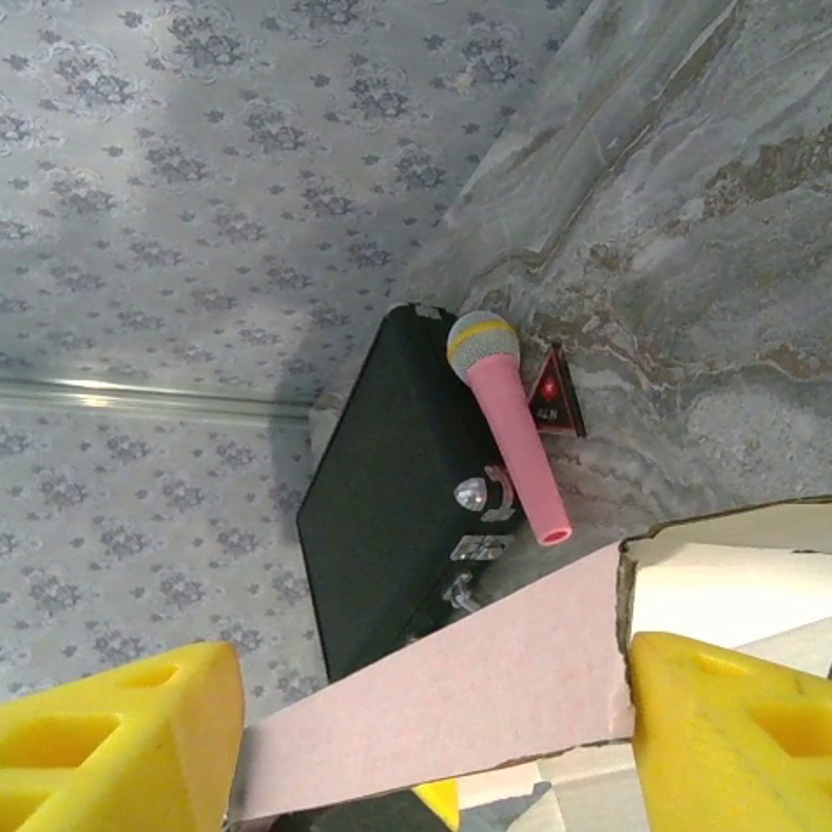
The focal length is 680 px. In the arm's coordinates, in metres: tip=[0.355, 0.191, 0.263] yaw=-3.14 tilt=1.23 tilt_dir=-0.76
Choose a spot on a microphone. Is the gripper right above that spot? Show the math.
Microphone: at (484, 351)
Going straight down, the gripper lands at: (547, 664)
Offset right in the image ≈ -0.290 m
Offset up in the image ≈ 0.173 m
Image right, in the arm's axes = (cos(yaw), sin(yaw)) = (cos(-3.14), sin(-3.14)) = (-1.000, -0.002)
Image up, in the arm's axes = (-sin(yaw), cos(yaw)) = (0.002, -1.000)
Move = offset right × image right + offset up × image up = -0.290 × (-1.000, -0.002) + 0.173 × (0.002, -1.000) = (0.290, -0.172) m
Goal = tip + move = (0.355, 0.191) + (0.290, -0.172) = (0.645, 0.019) m
Distance to move = √(0.290² + (-0.172)²) = 0.337 m
Lined up (within 0.02 m)? 0.337 ≥ 0.02, so no
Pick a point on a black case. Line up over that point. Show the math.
Black case: at (386, 534)
Going straight down, the gripper lands at: (547, 664)
Offset right in the image ≈ -0.398 m
Offset up in the image ≈ 0.058 m
Image right, in the arm's axes = (cos(yaw), sin(yaw)) = (cos(-3.14), sin(-3.14)) = (-1.000, -0.002)
Image up, in the arm's axes = (-sin(yaw), cos(yaw)) = (0.002, -1.000)
Move = offset right × image right + offset up × image up = -0.398 × (-1.000, -0.002) + 0.058 × (0.002, -1.000) = (0.398, -0.057) m
Goal = tip + move = (0.355, 0.191) + (0.398, -0.057) = (0.753, 0.134) m
Distance to move = √(0.398² + (-0.057)²) = 0.402 m
Lined up before moving (within 0.02 m)? 0.402 ≥ 0.02, so no
